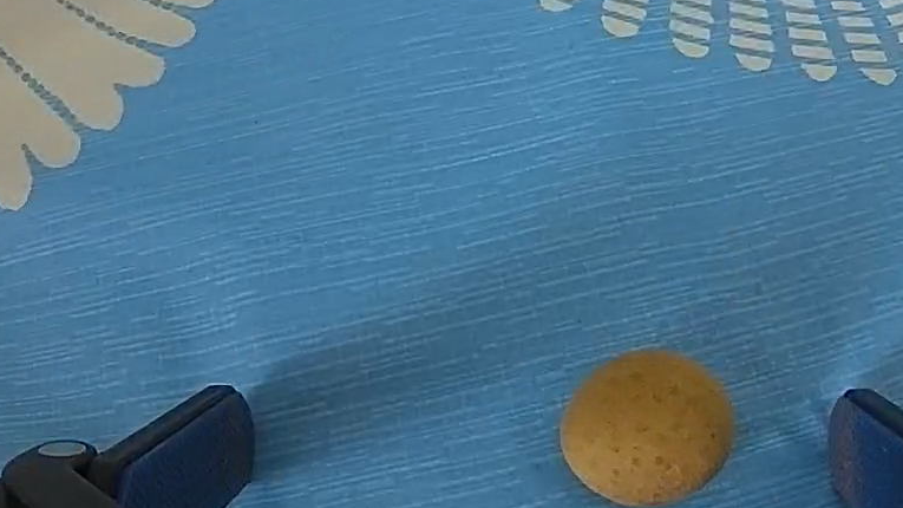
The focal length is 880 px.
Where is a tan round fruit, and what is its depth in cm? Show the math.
Location: (647, 428)
Edge pixels: (589, 487), (706, 369)
Size in pixels = √((706 − 589)² + (487 − 369)²) = 166 px
True size ≈ 2.6 cm
Distance from the camera = focal length × true size / size in pixels = 880 × 2.6 / 166 = 13.8 cm
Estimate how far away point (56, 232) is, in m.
0.17
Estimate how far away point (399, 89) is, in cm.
18.8
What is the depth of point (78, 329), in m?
0.15
